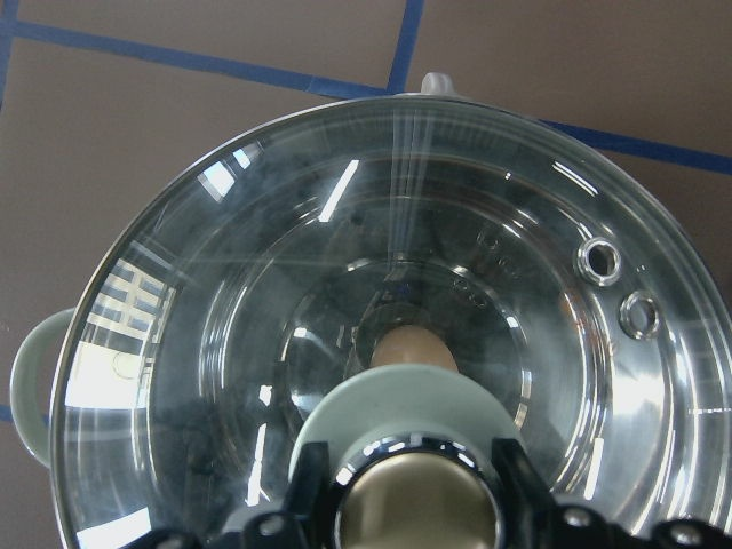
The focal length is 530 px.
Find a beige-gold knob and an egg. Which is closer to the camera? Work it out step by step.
Beige-gold knob: pixel (418, 509), depth: about 12.8 cm
Egg: pixel (413, 347), depth: about 26.0 cm
Depths: 12.8 < 26.0
Answer: beige-gold knob
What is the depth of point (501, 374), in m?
0.277
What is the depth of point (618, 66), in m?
0.307
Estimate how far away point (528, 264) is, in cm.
25.4
